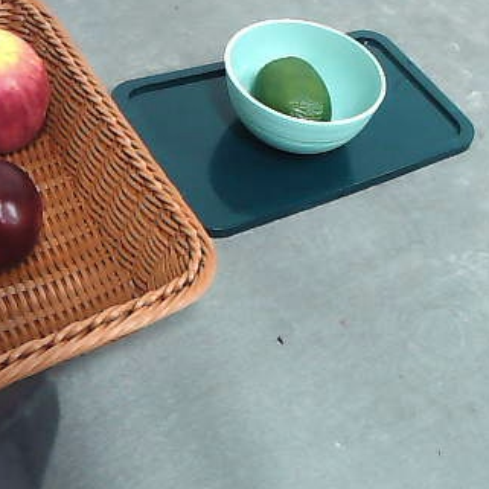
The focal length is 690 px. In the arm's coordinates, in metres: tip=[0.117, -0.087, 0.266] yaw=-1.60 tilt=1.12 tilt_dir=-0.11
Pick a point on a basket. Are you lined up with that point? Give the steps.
Basket: pixel (125, 239)
Going straight down, the gripper lands: below the image
Error right in the image ≈ -0.078 m
Error up in the image ≈ 0.219 m
Image right, in the arm's axes = (cos(yaw), sin(yaw)) = (cos(-1.60), sin(-1.60)) = (-0.029, -1.000)
Image up, in the arm's axes = (-sin(yaw), cos(yaw)) = (1.000, -0.029)
Move = error right * image right + error up * image up = -0.078 * (-0.029, -1.000) + 0.219 * (1.000, -0.029) = (0.221, 0.072) m
Goal = tip + move = (0.117, -0.087) + (0.221, 0.072) = (0.338, -0.015) m
Distance to move = sqrt(0.221^2 + 0.072^2) = 0.232 m
Lined up (within 0.02 m)? 0.232 >= 0.02, so no
